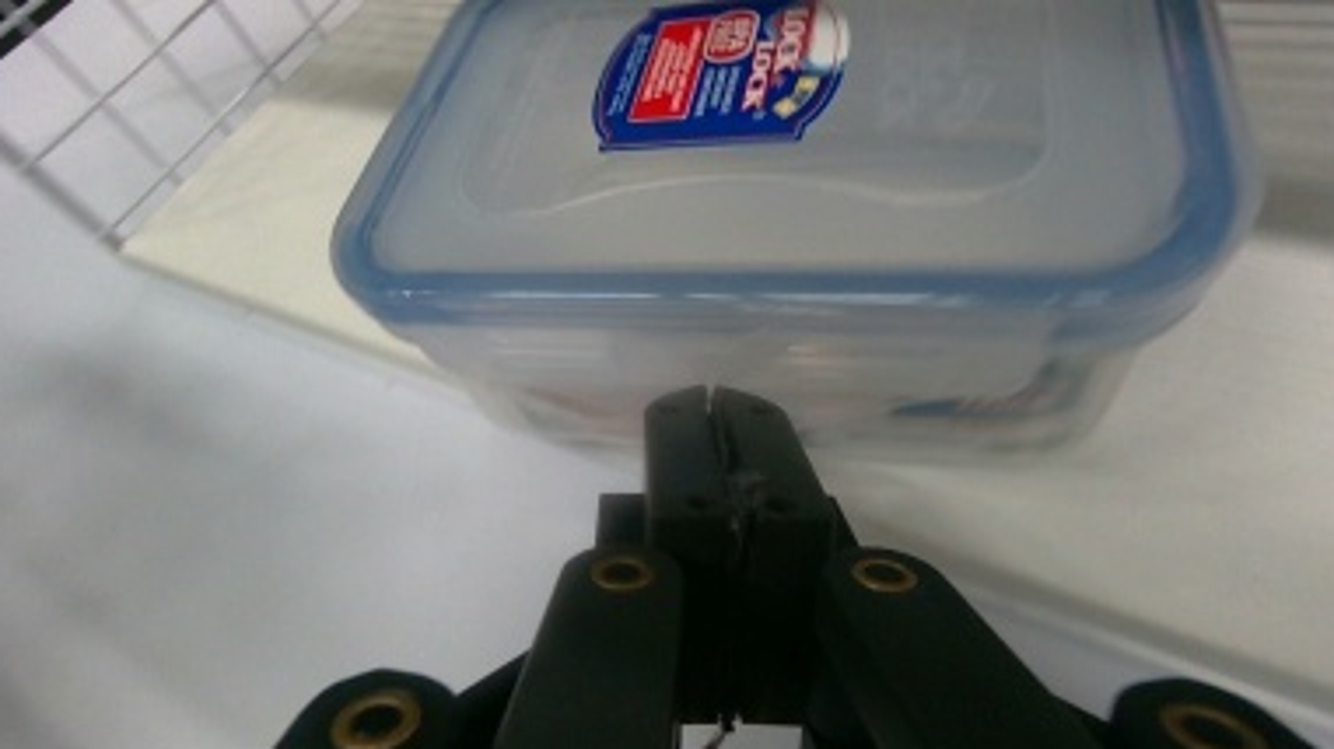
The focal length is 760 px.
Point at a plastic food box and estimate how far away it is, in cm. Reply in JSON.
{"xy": [863, 208], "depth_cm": 8.1}
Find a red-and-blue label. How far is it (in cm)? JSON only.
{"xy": [723, 71], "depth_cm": 11.9}
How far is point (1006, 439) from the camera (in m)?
0.12
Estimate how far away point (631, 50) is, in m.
0.12
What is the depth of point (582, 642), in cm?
6.1
